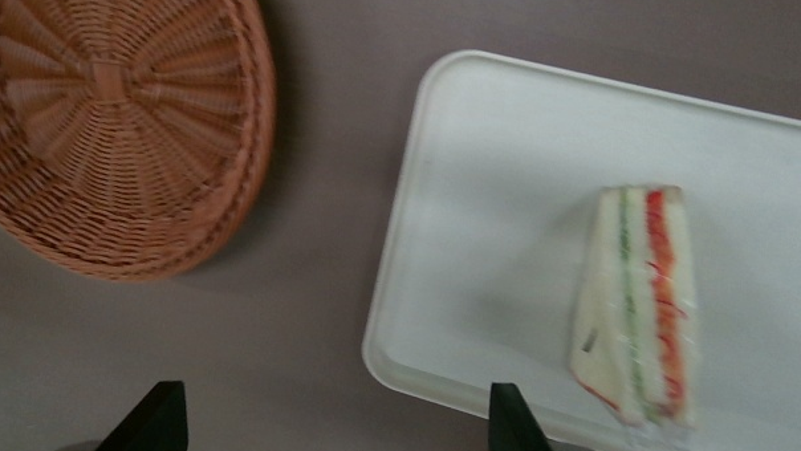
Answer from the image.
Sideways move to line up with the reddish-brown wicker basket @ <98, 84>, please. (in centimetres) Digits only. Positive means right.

-20.3

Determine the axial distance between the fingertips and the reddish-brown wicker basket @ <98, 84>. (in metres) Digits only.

0.255

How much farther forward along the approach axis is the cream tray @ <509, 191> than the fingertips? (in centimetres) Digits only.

20.4

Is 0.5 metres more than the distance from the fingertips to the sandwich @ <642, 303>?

Yes.

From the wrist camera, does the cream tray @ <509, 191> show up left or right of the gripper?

right

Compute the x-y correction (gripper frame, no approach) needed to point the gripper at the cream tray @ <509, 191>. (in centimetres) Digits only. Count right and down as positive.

(10.3, -4.1)

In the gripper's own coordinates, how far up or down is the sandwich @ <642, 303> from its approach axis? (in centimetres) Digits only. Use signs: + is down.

2.2

